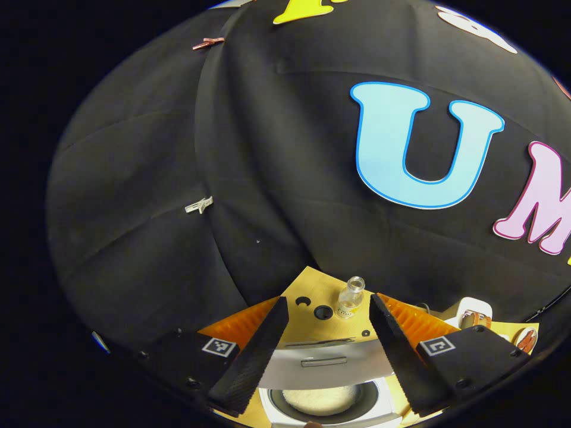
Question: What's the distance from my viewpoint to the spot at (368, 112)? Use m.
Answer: 0.318 metres

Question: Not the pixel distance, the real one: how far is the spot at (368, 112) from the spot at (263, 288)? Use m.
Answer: 0.876 metres

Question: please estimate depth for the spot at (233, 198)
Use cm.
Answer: 64.2 centimetres

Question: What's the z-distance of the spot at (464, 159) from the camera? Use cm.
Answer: 23.8 centimetres

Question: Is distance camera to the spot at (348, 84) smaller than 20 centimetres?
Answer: no

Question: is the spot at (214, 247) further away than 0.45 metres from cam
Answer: yes

